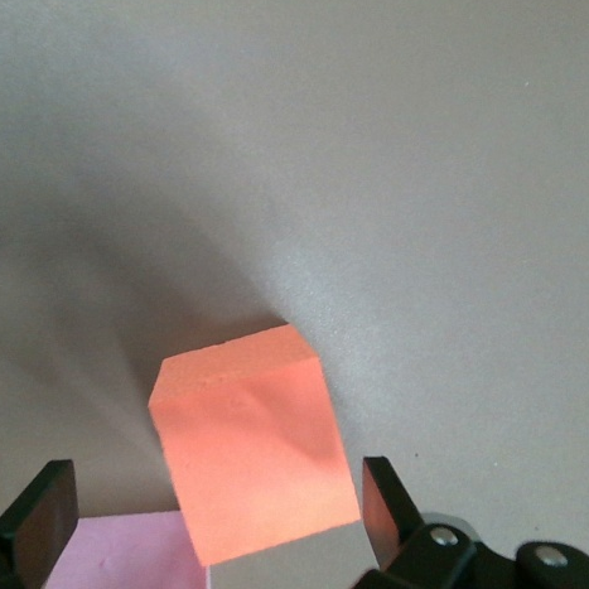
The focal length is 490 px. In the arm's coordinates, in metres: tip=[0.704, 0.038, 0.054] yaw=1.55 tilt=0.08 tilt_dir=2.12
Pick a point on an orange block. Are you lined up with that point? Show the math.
Orange block: pixel (242, 413)
Where the gripper would land: (220, 465)
Offset right in the image ≈ 0.008 m
Offset up in the image ≈ 0.019 m
Image right, in the arm's axes = (cos(yaw), sin(yaw)) = (cos(1.55), sin(1.55)) = (0.021, 1.000)
Image up, in the arm's axes = (-sin(yaw), cos(yaw)) = (-1.000, 0.021)
Move = offset right × image right + offset up × image up = 0.008 × (0.021, 1.000) + 0.019 × (-1.000, 0.021) = (-0.019, 0.008) m
New position = tip + move = (0.704, 0.038) + (-0.019, 0.008) = (0.685, 0.046) m
Length of the move = √((-0.019)² + 0.008²) = 0.021 m
Lined up (within 0.02 m)? 0.021 ≥ 0.02, so no
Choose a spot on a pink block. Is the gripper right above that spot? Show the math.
Pink block: pixel (119, 551)
Where the gripper would land: (220, 465)
Offset right in the image ≈ -0.046 m
Offset up in the image ≈ -0.062 m
Image right, in the arm's axes = (cos(yaw), sin(yaw)) = (cos(1.55), sin(1.55)) = (0.021, 1.000)
Image up, in the arm's axes = (-sin(yaw), cos(yaw)) = (-1.000, 0.021)
Move = offset right × image right + offset up × image up = -0.046 × (0.021, 1.000) + (-0.062) × (-1.000, 0.021) = (0.061, -0.047) m
New position = tip + move = (0.704, 0.038) + (0.061, -0.047) = (0.765, -0.009) m
Length of the move = √(0.061² + (-0.047)²) = 0.077 m
Lined up (within 0.02 m)? 0.077 ≥ 0.02, so no
